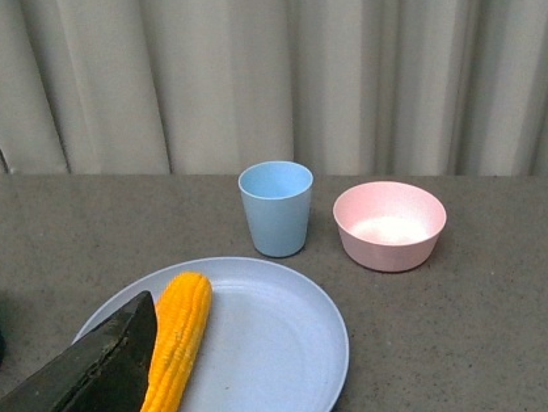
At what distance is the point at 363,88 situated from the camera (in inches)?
25.24

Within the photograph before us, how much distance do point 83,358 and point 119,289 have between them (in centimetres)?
47.6

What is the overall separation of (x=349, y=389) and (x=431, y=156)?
378 mm

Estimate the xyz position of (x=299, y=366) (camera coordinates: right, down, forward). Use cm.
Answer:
(2.2, 13.1, 43.2)

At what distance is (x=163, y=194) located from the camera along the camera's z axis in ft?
2.248

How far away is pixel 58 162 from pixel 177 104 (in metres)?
0.197

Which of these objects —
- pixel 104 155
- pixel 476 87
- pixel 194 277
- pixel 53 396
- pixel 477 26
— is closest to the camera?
pixel 53 396

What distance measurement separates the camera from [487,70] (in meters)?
0.640

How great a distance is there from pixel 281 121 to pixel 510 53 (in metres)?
0.298

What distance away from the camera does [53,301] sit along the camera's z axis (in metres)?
0.529

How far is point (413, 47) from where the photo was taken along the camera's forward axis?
2.066 feet

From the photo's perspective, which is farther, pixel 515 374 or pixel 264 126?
pixel 264 126

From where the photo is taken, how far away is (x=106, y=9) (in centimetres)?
60.0

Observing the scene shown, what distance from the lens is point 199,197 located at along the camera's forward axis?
0.675 meters

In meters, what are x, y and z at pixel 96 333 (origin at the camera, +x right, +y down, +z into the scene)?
(-0.028, 0.020, 0.085)

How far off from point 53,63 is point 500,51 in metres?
0.559

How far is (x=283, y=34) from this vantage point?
61.8cm

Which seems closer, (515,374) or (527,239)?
(515,374)

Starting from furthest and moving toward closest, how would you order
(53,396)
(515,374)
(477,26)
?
(477,26), (515,374), (53,396)

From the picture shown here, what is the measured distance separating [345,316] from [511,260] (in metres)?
0.196

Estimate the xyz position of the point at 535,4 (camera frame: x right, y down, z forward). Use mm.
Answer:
(303, -234, 572)

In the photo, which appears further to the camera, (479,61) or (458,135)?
(458,135)

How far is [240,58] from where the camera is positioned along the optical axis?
0.619 m
